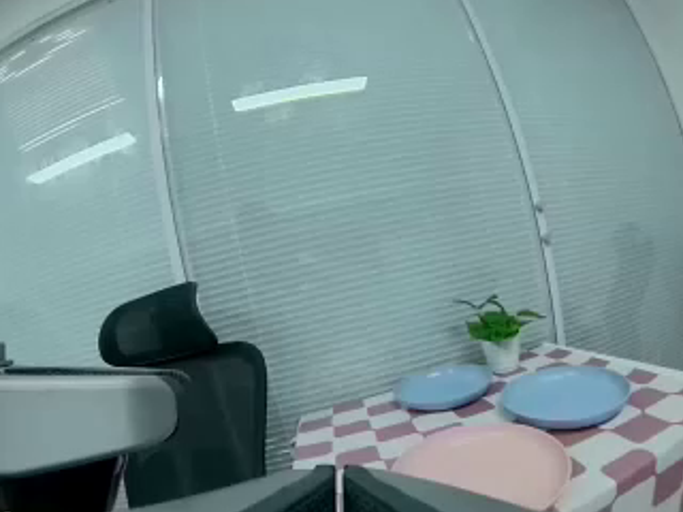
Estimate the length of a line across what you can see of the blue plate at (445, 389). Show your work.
Actual size ≈ 24.7 cm
Opposite edges: (396, 398), (492, 379)
Apparent size = sqrt((492 - 396)^2 + (398 - 379)^2) = 98 px
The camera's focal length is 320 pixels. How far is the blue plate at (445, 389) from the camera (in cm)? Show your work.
Distance from the camera = focal length * actual size / apparent size = 320 * 24.7 / 98 = 80.7 cm
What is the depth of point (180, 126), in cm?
84.6
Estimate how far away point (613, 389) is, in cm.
49.7
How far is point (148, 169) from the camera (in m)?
0.83
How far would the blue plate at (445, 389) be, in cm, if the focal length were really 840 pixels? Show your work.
Distance from the camera = focal length * actual size / apparent size = 840 * 24.7 / 98 = 211.7 cm
